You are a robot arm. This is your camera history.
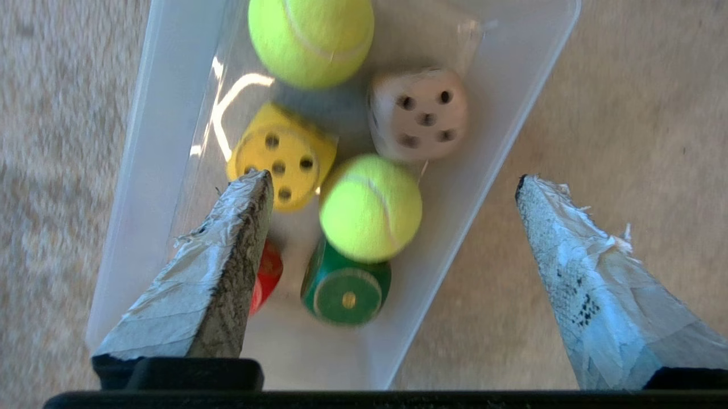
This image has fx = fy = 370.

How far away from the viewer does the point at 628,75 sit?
26.7cm
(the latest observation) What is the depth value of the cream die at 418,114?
21.3cm
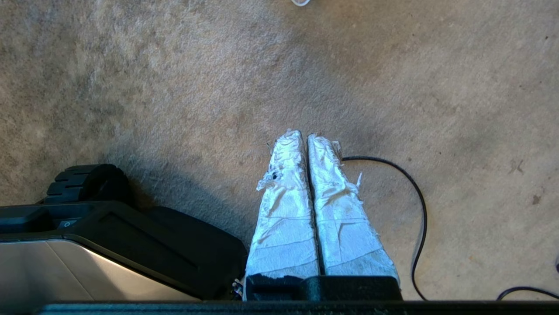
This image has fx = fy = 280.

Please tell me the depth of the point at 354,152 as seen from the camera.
48.4cm
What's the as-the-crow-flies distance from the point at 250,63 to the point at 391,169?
30.0cm
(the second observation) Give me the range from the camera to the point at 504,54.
42.7cm
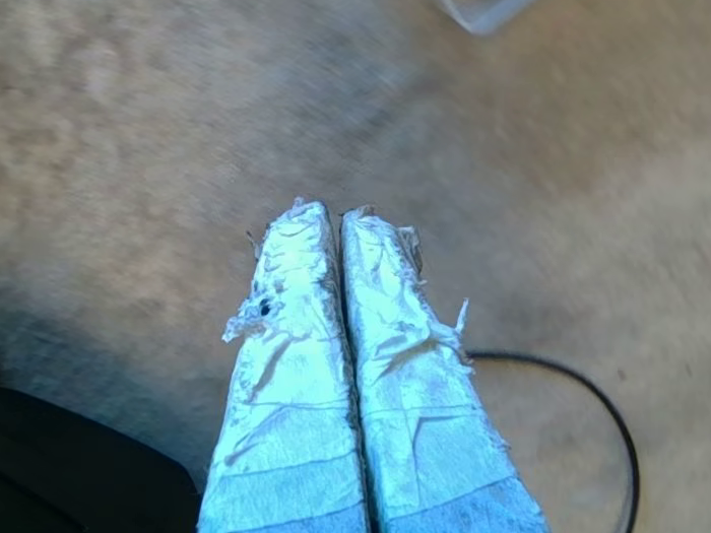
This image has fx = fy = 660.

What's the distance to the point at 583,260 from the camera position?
50.6cm
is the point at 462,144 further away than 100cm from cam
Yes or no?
no
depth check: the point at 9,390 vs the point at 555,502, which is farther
the point at 555,502
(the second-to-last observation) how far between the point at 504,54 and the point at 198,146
51.0cm
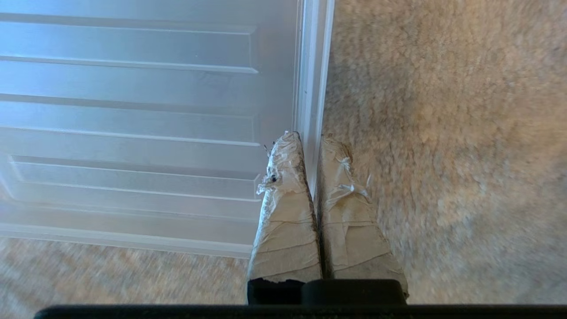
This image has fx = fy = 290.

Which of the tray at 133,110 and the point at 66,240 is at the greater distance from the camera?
the point at 66,240
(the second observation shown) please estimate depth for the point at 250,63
43.9cm
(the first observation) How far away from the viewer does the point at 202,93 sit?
23.1cm
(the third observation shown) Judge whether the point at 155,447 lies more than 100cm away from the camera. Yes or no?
no
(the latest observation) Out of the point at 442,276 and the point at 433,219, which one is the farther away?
the point at 442,276
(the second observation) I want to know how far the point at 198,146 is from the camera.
48.7cm
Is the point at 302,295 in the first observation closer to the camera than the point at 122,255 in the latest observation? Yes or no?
no
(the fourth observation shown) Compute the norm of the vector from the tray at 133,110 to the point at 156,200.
6.2cm
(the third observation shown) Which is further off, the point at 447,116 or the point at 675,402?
the point at 675,402
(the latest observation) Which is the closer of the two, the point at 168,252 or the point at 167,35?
the point at 167,35
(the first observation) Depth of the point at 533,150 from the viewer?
27.4cm
